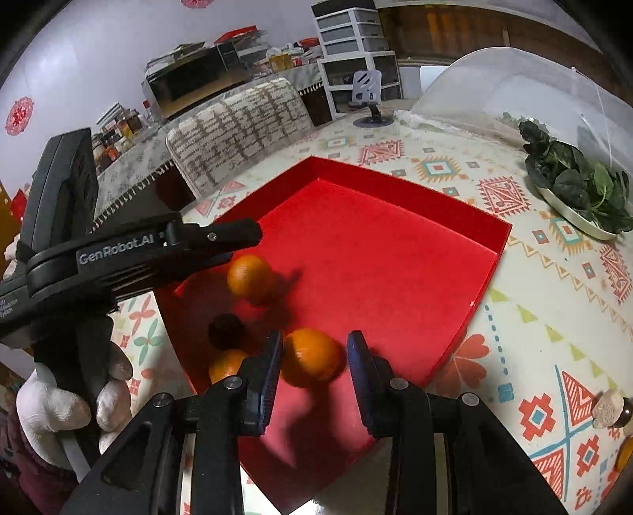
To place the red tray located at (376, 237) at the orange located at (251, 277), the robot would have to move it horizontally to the left in the image.
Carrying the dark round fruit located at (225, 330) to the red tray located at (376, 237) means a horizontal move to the right in the frame.
